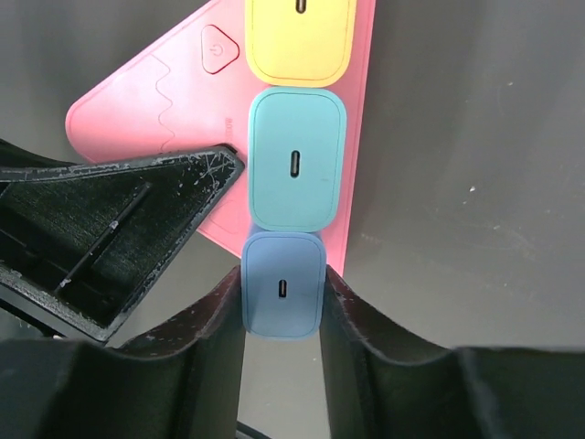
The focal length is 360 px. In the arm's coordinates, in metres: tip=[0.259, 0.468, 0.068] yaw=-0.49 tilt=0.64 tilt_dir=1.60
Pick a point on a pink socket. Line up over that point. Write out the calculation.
Pink socket: at (146, 101)
Where the gripper would land: (283, 271)
Error right in the picture ≈ -0.052 m
Error up in the picture ≈ 0.066 m
Picture right, in the arm's axes = (cos(yaw), sin(yaw)) = (cos(-0.49), sin(-0.49)) = (0.882, -0.471)
Picture up, in the arm's axes = (-sin(yaw), cos(yaw)) = (0.471, 0.882)
Move = error right × picture right + error up × picture up = -0.052 × (0.882, -0.471) + 0.066 × (0.471, 0.882) = (-0.015, 0.083) m
New position = tip + move = (0.259, 0.468) + (-0.015, 0.083) = (0.244, 0.551) m
Distance to move = √((-0.015)² + 0.083²) = 0.084 m
Lined up before moving (within 0.02 m)? 0.084 ≥ 0.02, so no
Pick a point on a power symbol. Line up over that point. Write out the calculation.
Power symbol: at (218, 50)
Where the gripper would land: (283, 271)
Error right in the picture ≈ -0.025 m
Error up in the picture ≈ 0.084 m
Picture right, in the arm's axes = (cos(yaw), sin(yaw)) = (cos(-0.49), sin(-0.49)) = (0.882, -0.471)
Picture up, in the arm's axes = (-sin(yaw), cos(yaw)) = (0.471, 0.882)
Move = error right × picture right + error up × picture up = -0.025 × (0.882, -0.471) + 0.084 × (0.471, 0.882) = (0.018, 0.086) m
New position = tip + move = (0.259, 0.468) + (0.018, 0.086) = (0.277, 0.554) m
Distance to move = √(0.018² + 0.086²) = 0.088 m
Lined up before moving (within 0.02 m)? 0.088 ≥ 0.02, so no
